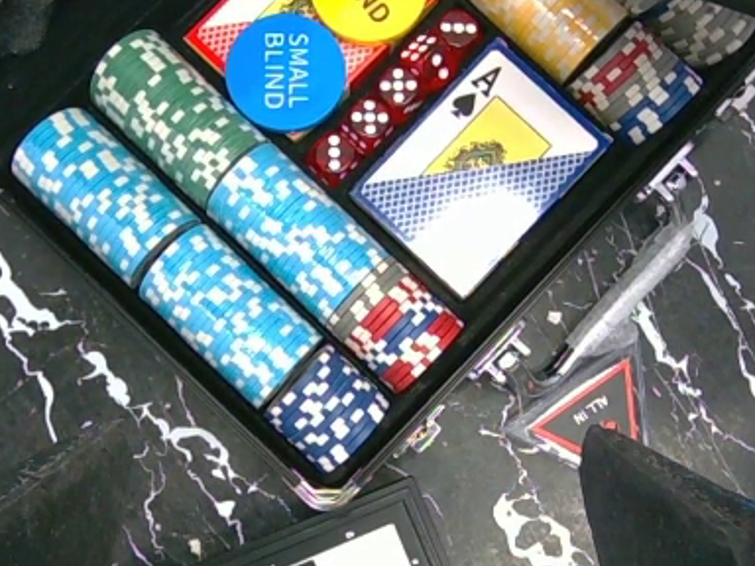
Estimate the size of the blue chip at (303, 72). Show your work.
Actual size ≈ 4.9 cm
Edges: (227, 72), (345, 72)
Size in the image = 345 - 227 = 118 px
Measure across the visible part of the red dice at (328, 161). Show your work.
Actual size ≈ 2.1 cm
Edges: (315, 175), (351, 139)
Size in the image = √((351 - 315)² + (175 - 139)²) = 51 px
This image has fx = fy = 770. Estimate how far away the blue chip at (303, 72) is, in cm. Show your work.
Depth = focal length · actual size / size in the image = 770 · 4.9 / 118 = 32.0 cm
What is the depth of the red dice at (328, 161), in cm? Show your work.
Depth = focal length · actual size / size in the image = 770 · 2.1 / 51 = 31.7 cm
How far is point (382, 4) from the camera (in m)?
0.321
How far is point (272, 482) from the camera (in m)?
0.340
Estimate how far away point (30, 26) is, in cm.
29.8
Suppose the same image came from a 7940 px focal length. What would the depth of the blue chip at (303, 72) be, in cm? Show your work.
Depth = focal length · actual size / size in the image = 7940 · 4.9 / 118 = 329.7 cm
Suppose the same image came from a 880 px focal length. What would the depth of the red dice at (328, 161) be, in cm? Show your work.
Depth = focal length · actual size / size in the image = 880 · 2.1 / 51 = 36.2 cm
